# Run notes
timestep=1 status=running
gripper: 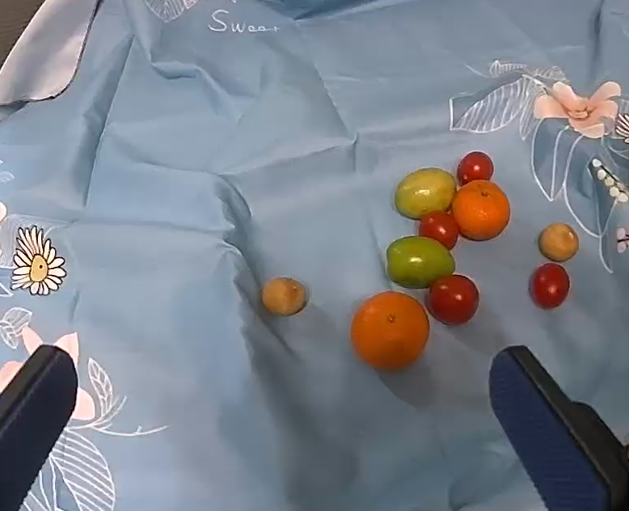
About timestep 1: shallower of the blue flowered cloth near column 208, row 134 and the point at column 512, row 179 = point at column 512, row 179
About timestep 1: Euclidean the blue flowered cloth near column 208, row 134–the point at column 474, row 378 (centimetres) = 31.0
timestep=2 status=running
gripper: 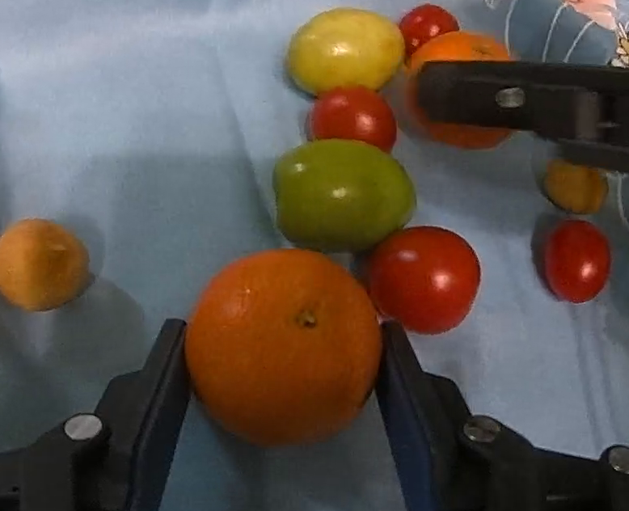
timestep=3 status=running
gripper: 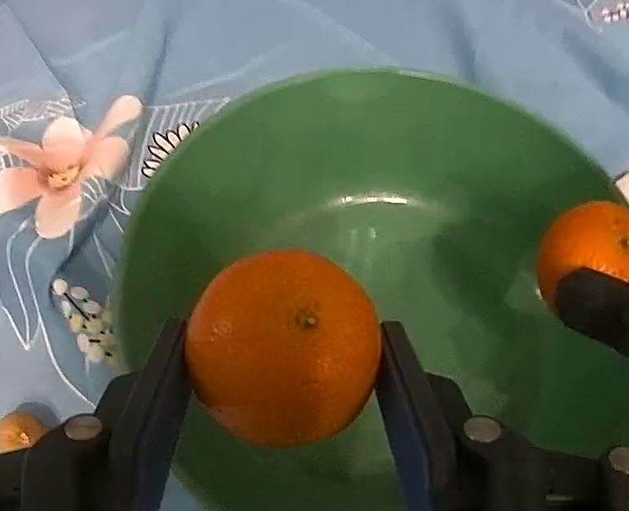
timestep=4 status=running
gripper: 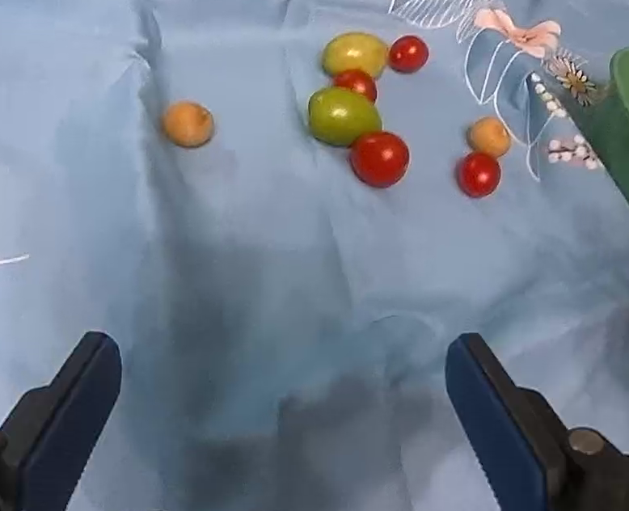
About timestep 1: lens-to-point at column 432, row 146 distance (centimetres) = 38.8
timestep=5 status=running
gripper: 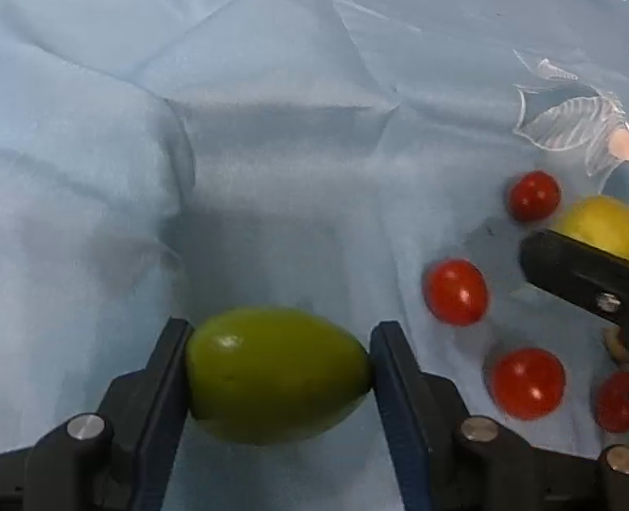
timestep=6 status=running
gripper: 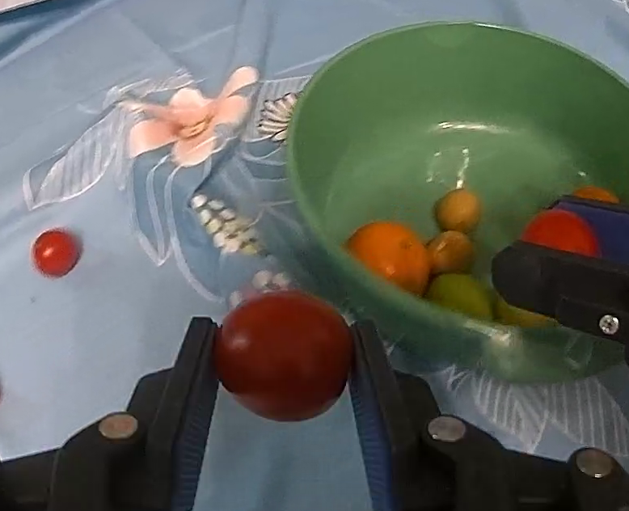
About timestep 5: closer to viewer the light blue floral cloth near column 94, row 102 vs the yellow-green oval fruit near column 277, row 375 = yellow-green oval fruit
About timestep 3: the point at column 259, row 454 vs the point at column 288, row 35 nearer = point at column 259, row 454
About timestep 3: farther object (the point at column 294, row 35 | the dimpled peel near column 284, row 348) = point at column 294, row 35
